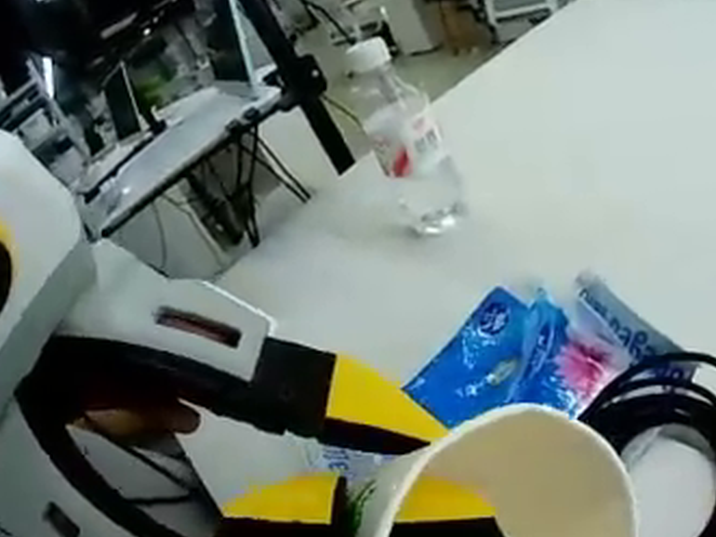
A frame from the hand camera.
Suppose the image is rotated so its left edge becomes the top edge. Would the bottle located at [401, 128] be above or below the cream paper cup? Format: JSON

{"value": "above"}

So that the arms' paths don't cross, which object should the right-hand arm in the image handle, the cream paper cup or the bottle located at [401, 128]? Format: JSON

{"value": "the cream paper cup"}

If the camera fired its flash, would the cream paper cup catch less of that light than the bottle located at [401, 128]? Format: JSON

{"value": "no"}

Would a depth camera at this viewpoint give the cream paper cup a lesser depth reading than the bottle located at [401, 128]? Format: JSON

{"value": "yes"}

